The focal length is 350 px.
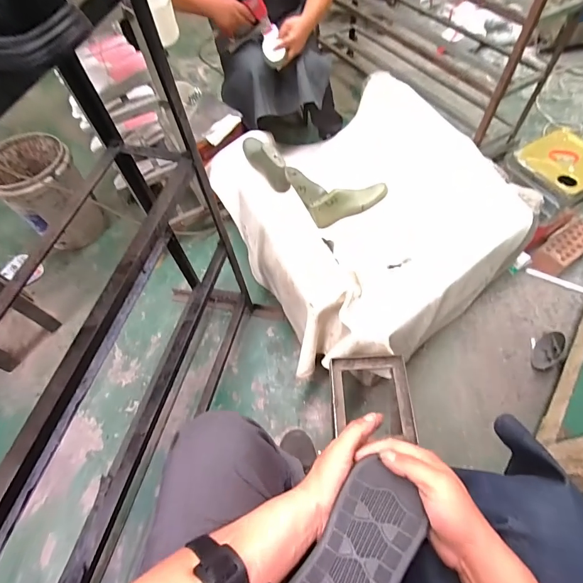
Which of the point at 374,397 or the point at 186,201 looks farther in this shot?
the point at 186,201

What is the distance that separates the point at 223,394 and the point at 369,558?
2.864 ft

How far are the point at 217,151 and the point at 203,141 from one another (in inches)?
2.31

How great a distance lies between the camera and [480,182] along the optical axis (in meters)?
1.148

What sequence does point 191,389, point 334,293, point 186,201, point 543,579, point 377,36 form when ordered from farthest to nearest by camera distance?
point 377,36 → point 186,201 → point 191,389 → point 334,293 → point 543,579

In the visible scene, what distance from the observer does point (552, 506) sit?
0.347 metres

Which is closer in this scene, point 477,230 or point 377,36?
point 477,230

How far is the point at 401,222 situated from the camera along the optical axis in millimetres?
1095

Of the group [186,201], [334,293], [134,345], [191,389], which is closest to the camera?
[334,293]

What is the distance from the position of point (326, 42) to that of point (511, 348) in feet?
6.427

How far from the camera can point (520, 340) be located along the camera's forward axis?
1.185m

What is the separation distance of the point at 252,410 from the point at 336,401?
360 mm

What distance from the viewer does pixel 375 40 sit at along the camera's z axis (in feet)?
6.840

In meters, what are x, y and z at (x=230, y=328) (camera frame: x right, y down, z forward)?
(-0.202, 0.122, 1.173)

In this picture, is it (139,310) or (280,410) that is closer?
(280,410)

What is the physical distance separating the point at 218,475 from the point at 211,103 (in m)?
1.438

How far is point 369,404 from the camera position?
109.9 cm

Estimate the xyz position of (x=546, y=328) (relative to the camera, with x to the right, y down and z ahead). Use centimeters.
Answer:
(87.2, 12.6, 120.7)

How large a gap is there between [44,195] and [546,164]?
179.0cm

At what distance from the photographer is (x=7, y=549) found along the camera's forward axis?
0.952m

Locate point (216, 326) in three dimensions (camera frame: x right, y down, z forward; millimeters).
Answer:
(-276, 128, 1294)

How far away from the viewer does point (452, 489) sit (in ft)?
1.121

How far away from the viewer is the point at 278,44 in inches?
49.29
